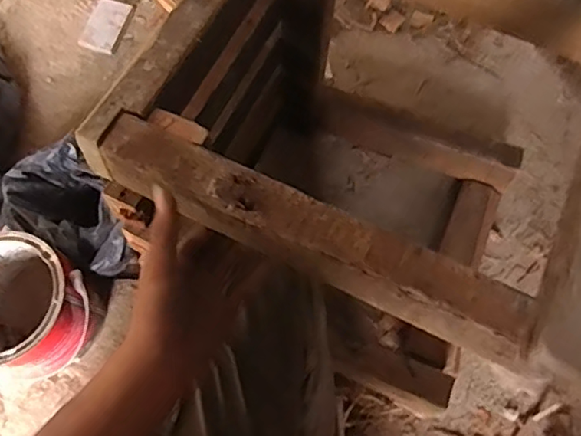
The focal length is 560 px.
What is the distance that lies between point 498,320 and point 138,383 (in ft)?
0.810

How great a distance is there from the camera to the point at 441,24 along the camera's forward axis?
0.951m

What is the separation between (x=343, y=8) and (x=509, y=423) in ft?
2.290

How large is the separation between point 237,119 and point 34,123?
408 millimetres

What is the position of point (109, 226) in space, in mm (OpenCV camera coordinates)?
(-226, 9, 695)

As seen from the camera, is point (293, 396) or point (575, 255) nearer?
point (575, 255)

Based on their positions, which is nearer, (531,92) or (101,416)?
(101,416)

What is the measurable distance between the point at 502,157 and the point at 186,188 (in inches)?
20.97

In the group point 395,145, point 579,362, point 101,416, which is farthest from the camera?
point 395,145

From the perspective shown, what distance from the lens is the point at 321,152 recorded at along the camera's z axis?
34.12 inches

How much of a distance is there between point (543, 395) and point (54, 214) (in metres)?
0.700

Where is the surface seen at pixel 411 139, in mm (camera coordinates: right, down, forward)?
(179, -118, 821)

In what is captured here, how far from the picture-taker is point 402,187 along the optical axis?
0.888m

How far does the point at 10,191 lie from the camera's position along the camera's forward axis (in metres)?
0.720

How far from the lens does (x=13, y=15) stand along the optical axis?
3.107 feet

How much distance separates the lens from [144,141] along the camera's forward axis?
0.424 meters

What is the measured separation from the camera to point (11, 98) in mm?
829

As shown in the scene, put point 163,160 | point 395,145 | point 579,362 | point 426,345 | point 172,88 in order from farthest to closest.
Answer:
point 395,145 → point 426,345 → point 172,88 → point 163,160 → point 579,362

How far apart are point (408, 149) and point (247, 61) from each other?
32.6 cm

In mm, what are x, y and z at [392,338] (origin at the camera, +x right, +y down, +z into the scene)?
(140, 164, 791)

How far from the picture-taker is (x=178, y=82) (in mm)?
479

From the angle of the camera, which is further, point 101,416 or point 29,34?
point 29,34

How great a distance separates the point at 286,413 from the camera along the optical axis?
49.9 cm
